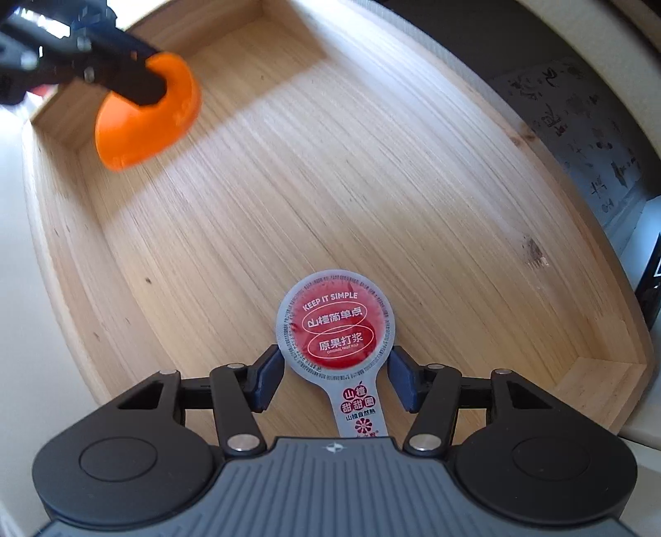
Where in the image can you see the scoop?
[144,120]

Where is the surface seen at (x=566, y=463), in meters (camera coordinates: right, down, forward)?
(0.049, 0.034, 0.043)

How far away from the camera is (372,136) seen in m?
0.162

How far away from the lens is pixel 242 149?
16.7 centimetres

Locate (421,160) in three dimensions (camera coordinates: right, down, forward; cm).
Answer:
(5.2, -8.0, 16.1)

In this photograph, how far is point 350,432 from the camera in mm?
127

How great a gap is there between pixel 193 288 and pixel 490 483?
16.9 centimetres

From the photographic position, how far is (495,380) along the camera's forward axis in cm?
8.5

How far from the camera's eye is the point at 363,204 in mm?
163

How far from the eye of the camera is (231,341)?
16.5 centimetres

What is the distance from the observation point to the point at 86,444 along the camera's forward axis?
48 millimetres

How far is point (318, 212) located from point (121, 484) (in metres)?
0.152

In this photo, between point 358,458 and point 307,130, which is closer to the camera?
point 358,458

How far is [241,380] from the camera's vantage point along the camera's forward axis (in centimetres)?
10.3

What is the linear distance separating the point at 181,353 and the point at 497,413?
16.3cm

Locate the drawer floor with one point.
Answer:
(330, 165)

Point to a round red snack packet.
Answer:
(337, 328)

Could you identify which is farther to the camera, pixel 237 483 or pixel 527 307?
pixel 527 307

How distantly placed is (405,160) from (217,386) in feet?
0.493
